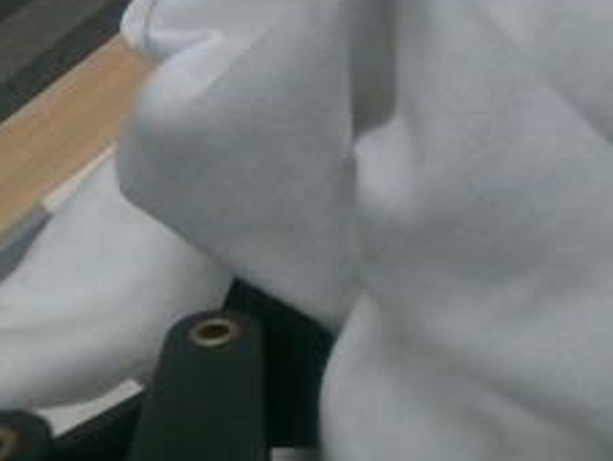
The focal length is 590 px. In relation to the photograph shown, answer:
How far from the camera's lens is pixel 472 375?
0.066 m

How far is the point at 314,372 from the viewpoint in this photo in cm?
8.0

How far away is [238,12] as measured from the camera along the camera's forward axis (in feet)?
0.267

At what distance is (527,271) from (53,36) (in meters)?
1.563

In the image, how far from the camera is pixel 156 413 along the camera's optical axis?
0.208 ft

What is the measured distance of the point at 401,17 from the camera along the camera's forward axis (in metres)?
0.063

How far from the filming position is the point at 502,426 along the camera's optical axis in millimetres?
67

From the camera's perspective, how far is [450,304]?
0.064 m

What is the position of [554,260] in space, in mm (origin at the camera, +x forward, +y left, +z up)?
(59, -26, -3)

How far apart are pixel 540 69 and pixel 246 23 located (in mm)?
40

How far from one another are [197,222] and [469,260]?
3.6 centimetres

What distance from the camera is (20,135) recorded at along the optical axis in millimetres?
410

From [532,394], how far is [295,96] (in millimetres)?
41

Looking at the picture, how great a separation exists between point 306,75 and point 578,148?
3.0cm

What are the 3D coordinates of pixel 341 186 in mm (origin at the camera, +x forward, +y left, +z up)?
(71, -4, 5)

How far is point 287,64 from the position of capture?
65 mm

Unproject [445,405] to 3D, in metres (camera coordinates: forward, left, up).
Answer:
(0.069, -0.016, -0.020)

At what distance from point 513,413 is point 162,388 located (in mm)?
40
